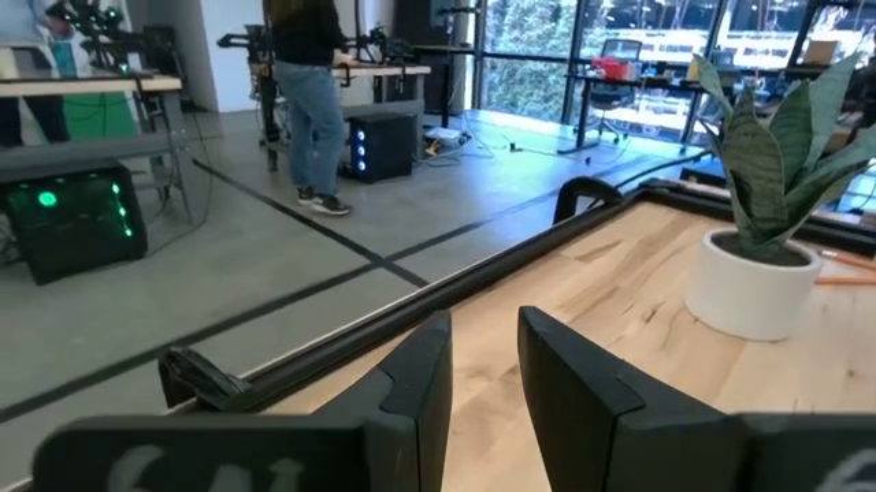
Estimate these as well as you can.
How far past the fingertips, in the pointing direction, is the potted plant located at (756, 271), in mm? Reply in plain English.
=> In the gripper's forward direction, the gap from the tips to the potted plant measures 260 millimetres.
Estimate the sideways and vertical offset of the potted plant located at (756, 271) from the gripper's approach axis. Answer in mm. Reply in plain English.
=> To center the potted plant located at (756, 271) on the tool axis, the gripper moves 263 millimetres to the right and 93 millimetres down.
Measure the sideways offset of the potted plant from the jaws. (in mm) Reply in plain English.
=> Taken left-right from the claw, the potted plant is located 263 millimetres to the right.
